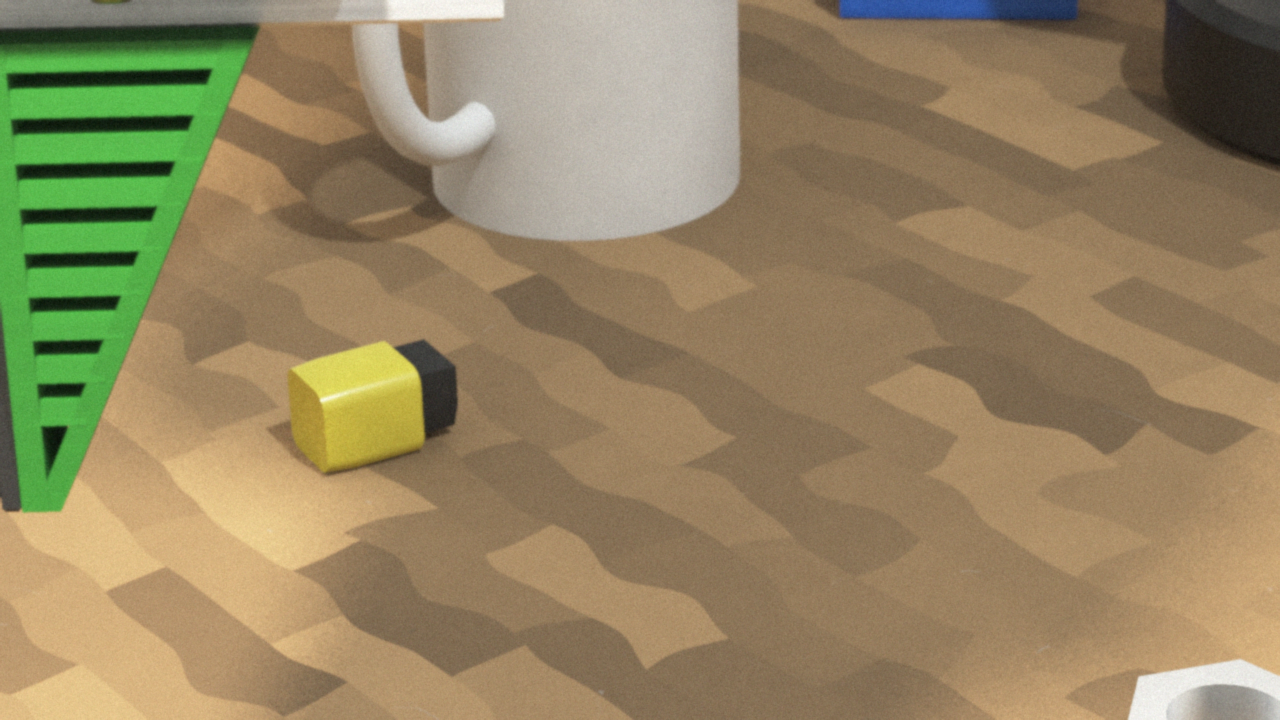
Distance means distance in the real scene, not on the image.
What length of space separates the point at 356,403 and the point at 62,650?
0.084m

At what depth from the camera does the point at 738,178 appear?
30.10 inches

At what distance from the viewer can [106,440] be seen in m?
0.655

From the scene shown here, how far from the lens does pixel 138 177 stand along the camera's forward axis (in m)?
0.329

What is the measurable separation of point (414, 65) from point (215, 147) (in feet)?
0.232

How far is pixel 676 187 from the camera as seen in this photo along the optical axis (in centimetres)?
73.9

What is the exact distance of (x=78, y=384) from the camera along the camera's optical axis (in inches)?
13.49

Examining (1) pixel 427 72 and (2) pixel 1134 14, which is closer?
(1) pixel 427 72

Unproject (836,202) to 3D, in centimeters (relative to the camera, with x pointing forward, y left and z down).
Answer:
(75.3, -4.7, -3.7)

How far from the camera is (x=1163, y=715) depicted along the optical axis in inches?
20.53

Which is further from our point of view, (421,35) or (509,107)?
(421,35)

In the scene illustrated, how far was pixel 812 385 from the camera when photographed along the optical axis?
0.668m

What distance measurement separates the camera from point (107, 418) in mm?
664

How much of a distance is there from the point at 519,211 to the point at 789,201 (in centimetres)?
6.6

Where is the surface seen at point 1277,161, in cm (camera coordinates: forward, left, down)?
(76.2, -15.4, -4.8)

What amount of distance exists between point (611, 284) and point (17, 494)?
0.380 metres

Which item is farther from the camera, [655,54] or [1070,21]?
[1070,21]
